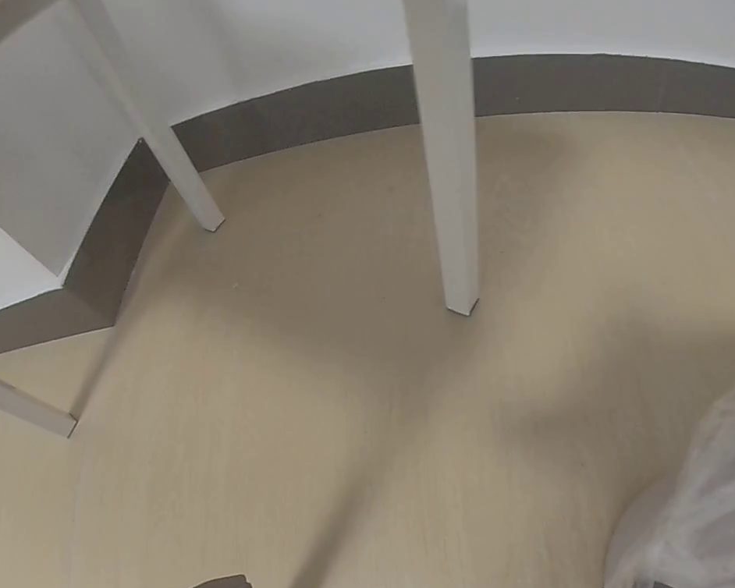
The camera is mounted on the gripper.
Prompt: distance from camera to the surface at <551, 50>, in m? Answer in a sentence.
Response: The z-distance from the camera to the surface at <551, 50> is 0.499 meters.

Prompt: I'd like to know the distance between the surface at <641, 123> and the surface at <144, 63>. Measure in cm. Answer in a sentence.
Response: The distance from the surface at <641, 123> to the surface at <144, 63> is 71.9 centimeters.

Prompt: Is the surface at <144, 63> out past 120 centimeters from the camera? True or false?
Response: false

